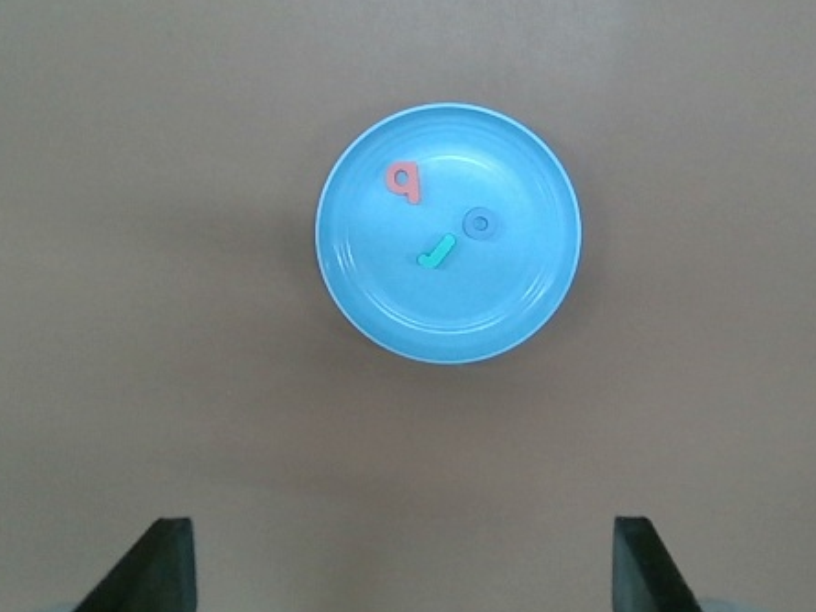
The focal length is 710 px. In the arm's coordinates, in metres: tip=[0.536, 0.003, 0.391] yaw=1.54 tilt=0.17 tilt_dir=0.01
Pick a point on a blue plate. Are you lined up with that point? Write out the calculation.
Blue plate: at (448, 220)
Where the gripper would land: (432, 212)
Offset right in the picture ≈ 0.012 m
Offset up in the picture ≈ -0.007 m
Picture right, in the arm's axes = (cos(yaw), sin(yaw)) = (cos(1.54), sin(1.54)) = (0.031, 1.000)
Picture up, in the arm's axes = (-sin(yaw), cos(yaw)) = (-1.000, 0.031)
Move = offset right × picture right + offset up × picture up = 0.012 × (0.031, 1.000) + (-0.007) × (-1.000, 0.031) = (0.007, 0.012) m
Target = tip + move = (0.536, 0.003) + (0.007, 0.012) = (0.543, 0.015) m
Length of the move = √(0.007² + 0.012²) = 0.014 m
Lined up (within 0.02 m)? 0.014 < 0.02, so yes
